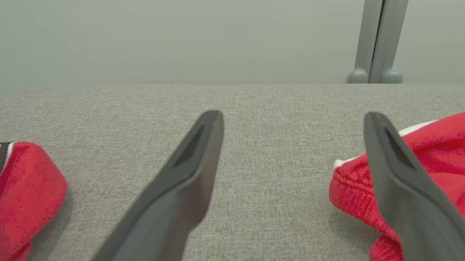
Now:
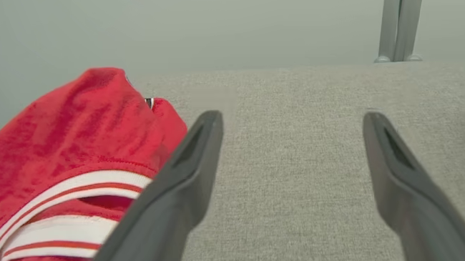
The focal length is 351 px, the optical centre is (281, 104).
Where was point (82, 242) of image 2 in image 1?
out of view
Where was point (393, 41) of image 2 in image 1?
[370, 52]
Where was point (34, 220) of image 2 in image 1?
out of view
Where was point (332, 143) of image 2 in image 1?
[292, 223]
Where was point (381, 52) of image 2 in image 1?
[358, 64]
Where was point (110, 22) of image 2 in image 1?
[33, 12]
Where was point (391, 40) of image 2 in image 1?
[369, 51]
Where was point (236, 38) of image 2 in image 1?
[189, 40]
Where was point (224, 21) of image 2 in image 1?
[174, 19]
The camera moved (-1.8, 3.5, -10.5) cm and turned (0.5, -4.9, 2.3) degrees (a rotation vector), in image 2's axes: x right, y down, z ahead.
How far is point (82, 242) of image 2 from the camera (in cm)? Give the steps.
In image 1: out of view, so can't triangulate
Depth ≈ 19.2 cm
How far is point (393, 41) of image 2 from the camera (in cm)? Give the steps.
In image 1: (370, 52)
Lens distortion: small
Without the rotation = (370, 52) rotated by (-0.5, 4.9, -2.3) degrees = (400, 50)
Disparity in y = 50 - 41 = 9 px, too small to triangulate
Depth ≈ 73.7 cm
